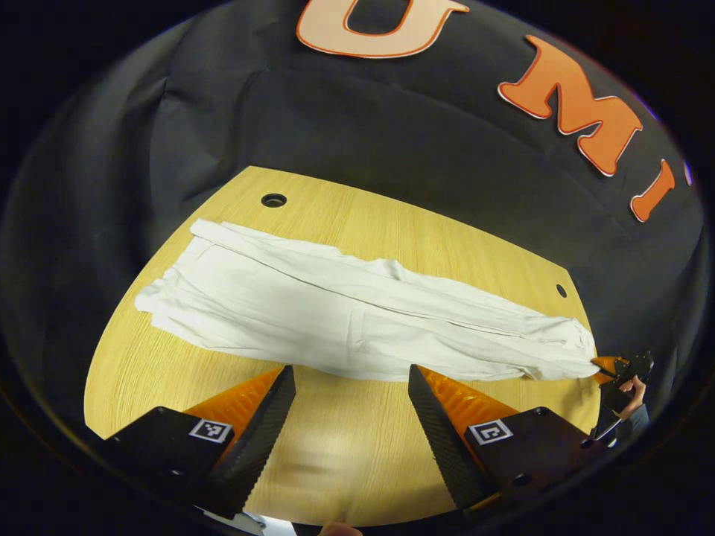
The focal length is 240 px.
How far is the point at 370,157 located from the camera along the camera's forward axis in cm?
49.4

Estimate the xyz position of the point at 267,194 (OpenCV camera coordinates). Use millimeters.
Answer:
(-208, -195, 504)

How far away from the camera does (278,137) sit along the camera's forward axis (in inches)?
18.60

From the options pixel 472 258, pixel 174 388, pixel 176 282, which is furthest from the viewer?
pixel 472 258

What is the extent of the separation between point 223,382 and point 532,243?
852mm

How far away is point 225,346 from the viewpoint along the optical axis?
10.24 inches

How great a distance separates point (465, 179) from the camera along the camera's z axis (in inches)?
19.07

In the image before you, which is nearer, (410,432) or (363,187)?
(410,432)

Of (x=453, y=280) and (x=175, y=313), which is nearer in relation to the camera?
(x=175, y=313)

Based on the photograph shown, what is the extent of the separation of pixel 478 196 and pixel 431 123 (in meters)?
0.242

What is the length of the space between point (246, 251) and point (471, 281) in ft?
1.460

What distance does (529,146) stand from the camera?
1.092 feet

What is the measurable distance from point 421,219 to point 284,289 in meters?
0.405

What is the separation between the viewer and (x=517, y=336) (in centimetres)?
37.8

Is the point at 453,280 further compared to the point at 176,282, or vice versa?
the point at 453,280

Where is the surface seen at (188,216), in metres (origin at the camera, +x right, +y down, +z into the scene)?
(-0.434, -0.154, 0.488)

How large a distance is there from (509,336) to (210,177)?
779mm

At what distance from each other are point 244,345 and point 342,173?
48.5 centimetres

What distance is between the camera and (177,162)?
0.391m

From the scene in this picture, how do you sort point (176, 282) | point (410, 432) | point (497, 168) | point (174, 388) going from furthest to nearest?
point (497, 168) → point (176, 282) → point (410, 432) → point (174, 388)

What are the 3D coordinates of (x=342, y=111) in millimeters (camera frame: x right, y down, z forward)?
(-28, -372, 396)

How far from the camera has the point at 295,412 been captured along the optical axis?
23.2 cm

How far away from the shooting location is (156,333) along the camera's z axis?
23.5 cm
